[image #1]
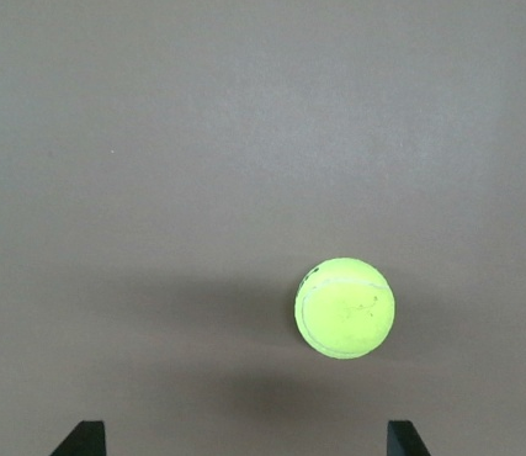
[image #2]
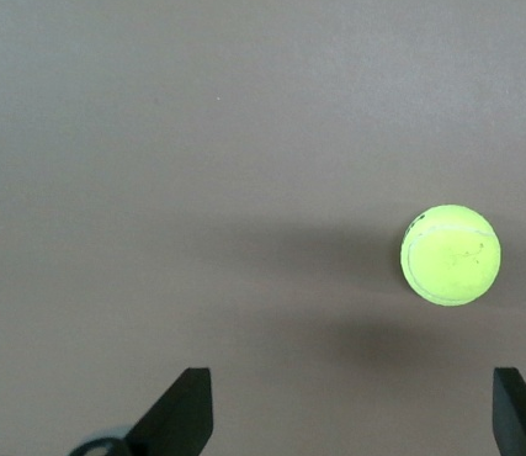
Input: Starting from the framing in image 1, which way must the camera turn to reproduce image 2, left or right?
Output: left
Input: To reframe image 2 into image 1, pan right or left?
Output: right
